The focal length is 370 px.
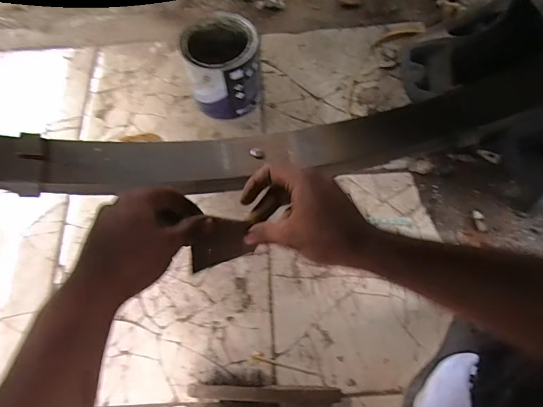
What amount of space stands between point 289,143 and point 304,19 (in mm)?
539

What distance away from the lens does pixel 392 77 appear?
82.9 cm

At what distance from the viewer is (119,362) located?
2.044ft

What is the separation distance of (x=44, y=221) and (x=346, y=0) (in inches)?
33.15

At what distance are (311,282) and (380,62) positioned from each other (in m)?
0.522

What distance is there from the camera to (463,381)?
1.574 ft

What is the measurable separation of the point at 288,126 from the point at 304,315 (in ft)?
1.277

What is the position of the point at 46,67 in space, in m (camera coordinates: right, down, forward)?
(-0.498, -0.301, 0.825)

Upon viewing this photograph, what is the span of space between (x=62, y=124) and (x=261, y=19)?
1.685 ft

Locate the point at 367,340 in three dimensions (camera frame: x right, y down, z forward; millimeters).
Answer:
(162, 231, 628)

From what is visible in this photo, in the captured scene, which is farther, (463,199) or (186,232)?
(463,199)

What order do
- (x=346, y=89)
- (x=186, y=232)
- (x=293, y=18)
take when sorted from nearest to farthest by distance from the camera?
(x=186, y=232), (x=346, y=89), (x=293, y=18)

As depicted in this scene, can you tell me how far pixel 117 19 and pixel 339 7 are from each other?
536 mm

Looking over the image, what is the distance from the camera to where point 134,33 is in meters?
0.892

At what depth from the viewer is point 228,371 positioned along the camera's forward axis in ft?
1.987

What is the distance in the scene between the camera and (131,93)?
0.828 metres

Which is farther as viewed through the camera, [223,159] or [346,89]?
[346,89]

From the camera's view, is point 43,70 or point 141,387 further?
point 43,70

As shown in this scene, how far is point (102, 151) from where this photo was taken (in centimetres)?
45.0

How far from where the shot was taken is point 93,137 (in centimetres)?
78.2

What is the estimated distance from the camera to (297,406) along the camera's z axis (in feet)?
1.911

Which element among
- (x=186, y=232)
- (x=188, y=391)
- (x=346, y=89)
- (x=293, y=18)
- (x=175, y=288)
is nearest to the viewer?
(x=186, y=232)

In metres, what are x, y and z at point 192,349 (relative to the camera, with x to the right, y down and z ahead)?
(-0.134, 0.247, 0.631)
